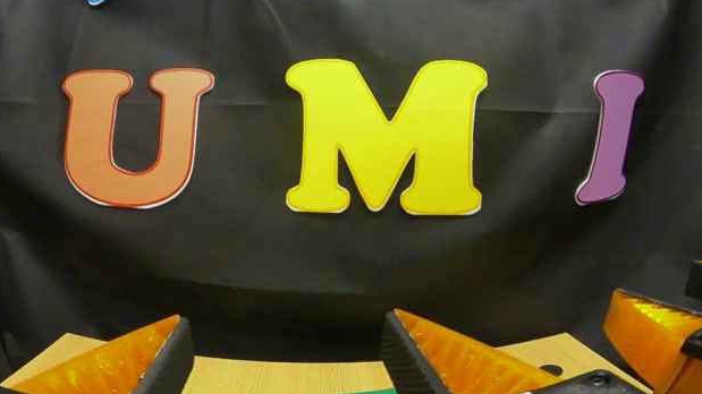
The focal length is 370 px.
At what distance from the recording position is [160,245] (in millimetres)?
509

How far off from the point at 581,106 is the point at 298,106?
0.490m

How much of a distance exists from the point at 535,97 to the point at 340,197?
1.243 feet

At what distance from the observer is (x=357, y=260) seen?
54.8cm

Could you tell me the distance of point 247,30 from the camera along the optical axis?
1.554ft

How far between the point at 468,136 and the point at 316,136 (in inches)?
9.20

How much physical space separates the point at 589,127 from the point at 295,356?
0.679 m

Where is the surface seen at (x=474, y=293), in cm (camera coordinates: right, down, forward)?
(22.0, 19.6, 59.0)

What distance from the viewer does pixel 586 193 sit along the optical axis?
0.541 metres

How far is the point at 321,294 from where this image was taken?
1.814ft

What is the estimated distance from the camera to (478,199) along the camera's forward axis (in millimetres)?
549

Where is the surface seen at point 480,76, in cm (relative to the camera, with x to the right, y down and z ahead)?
(21.1, -20.8, 51.6)

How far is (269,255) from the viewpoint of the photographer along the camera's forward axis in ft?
1.749

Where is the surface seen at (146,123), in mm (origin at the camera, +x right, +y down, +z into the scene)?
(-315, -123, 482)

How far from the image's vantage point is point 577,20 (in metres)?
0.498

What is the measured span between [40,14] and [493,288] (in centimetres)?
102.2

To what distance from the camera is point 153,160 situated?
0.498m

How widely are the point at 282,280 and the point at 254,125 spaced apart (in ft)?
0.899
